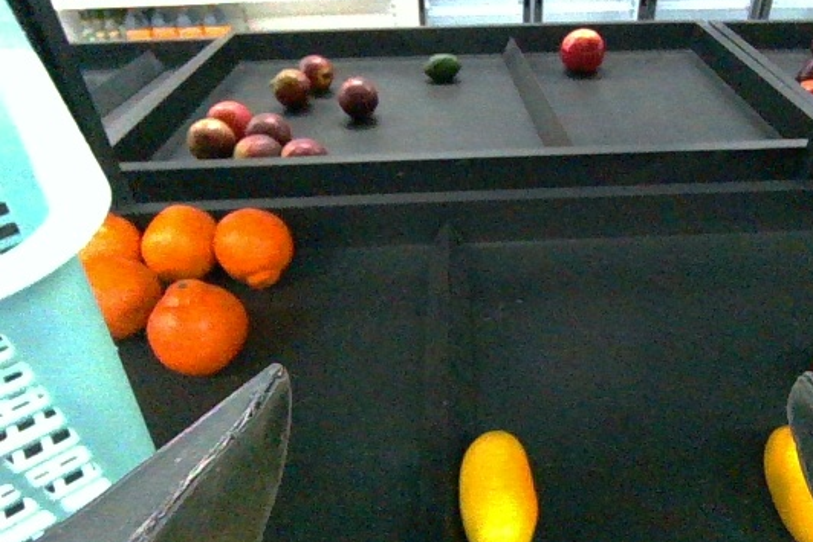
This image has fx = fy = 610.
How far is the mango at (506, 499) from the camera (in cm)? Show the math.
True size ≈ 6.3 cm
Edges: (459, 499), (538, 499)
Size in the image = 538 - 459 = 79 px
Depth = focal length × true size / size in the image = 610 × 6.3 / 79 = 48.6 cm
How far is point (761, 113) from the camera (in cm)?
118.3
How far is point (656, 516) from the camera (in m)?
0.517
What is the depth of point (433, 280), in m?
0.746
